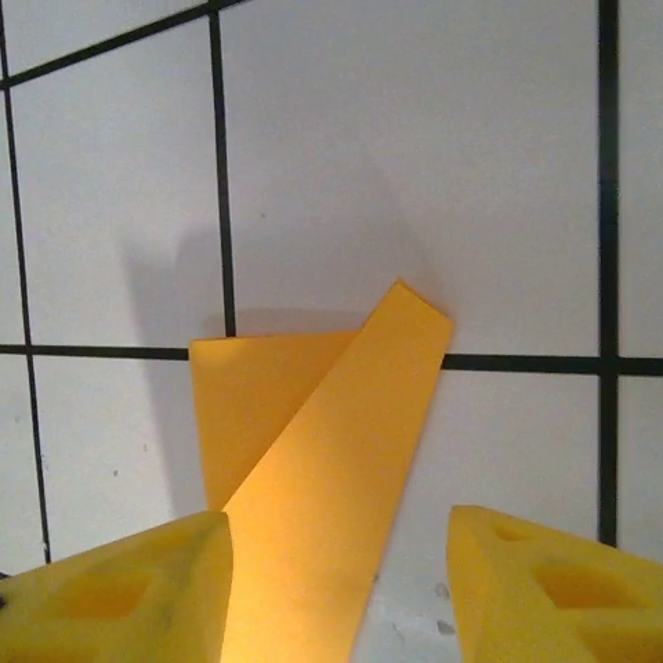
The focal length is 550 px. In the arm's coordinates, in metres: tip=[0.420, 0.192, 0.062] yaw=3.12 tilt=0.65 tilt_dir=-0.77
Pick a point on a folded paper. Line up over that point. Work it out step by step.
Folded paper: at (319, 455)
Going straight down, the gripper lands at: (430, 467)
Gap right in the picture: about -0.029 m
Gap up in the picture: about 0.000 m
Picture right, in the arm's axes = (cos(yaw), sin(yaw)) = (cos(3.12), sin(3.12)) = (-1.000, 0.022)
Picture up, in the arm's axes = (-sin(yaw), cos(yaw)) = (-0.022, -1.000)
Move = gap right * picture right + gap up * picture up = -0.029 * (-1.000, 0.022) + 0.000 * (-0.022, -1.000) = (0.029, -0.001) m
New position = tip + move = (0.420, 0.192) + (0.029, -0.001) = (0.449, 0.191) m
Length of the move = sqrt(0.029^2 + (-0.001)^2) = 0.029 m
Lined up already (within 0.02 m)? 0.029 >= 0.02, so no
